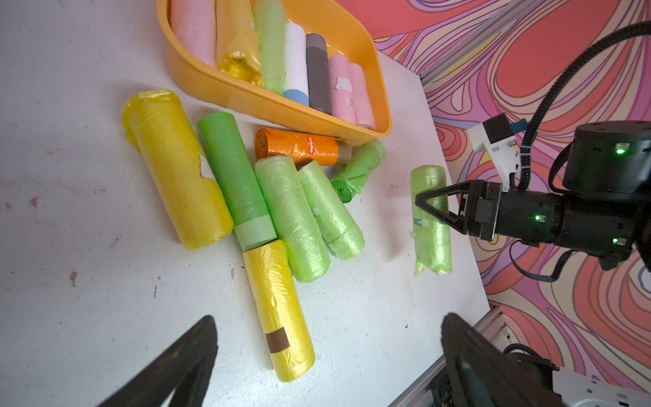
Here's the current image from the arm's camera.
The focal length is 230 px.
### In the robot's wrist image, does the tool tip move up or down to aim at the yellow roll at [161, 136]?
up

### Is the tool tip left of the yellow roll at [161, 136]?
no

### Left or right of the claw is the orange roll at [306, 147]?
left

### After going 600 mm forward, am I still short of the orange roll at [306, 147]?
no

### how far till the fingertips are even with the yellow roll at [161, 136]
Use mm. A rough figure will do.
147 mm

